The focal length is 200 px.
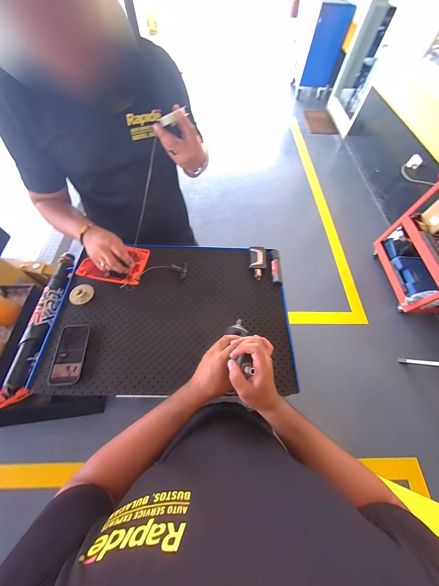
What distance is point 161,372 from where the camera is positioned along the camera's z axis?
529 mm

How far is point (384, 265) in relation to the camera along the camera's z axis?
1825 millimetres

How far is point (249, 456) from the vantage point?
297 mm

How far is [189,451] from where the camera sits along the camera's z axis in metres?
0.30

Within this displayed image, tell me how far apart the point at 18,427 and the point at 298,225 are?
8.493 ft

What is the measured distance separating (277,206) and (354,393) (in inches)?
74.58

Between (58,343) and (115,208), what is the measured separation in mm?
425

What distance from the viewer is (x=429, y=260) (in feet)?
4.62

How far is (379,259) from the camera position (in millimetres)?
1882

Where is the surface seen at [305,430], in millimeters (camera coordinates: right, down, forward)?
(153, 244, 362)

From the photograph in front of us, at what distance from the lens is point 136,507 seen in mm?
216

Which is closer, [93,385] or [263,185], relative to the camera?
[93,385]

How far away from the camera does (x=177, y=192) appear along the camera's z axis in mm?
748

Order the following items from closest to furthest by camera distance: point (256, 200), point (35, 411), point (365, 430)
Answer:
1. point (35, 411)
2. point (365, 430)
3. point (256, 200)

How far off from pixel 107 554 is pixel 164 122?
2.211 feet

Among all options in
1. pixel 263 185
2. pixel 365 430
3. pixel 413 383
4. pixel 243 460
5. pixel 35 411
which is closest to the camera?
pixel 243 460

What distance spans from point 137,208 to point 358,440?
7.634ft

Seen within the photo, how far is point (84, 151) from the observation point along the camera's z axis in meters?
0.52

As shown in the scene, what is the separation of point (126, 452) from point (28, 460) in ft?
5.16

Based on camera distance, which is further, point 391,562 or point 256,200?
point 256,200

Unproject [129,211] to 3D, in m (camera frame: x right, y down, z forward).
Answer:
(-0.295, -0.265, 0.666)

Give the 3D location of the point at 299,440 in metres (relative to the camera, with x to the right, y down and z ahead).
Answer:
(0.138, 0.255, 0.352)

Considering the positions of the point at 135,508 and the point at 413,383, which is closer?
the point at 135,508
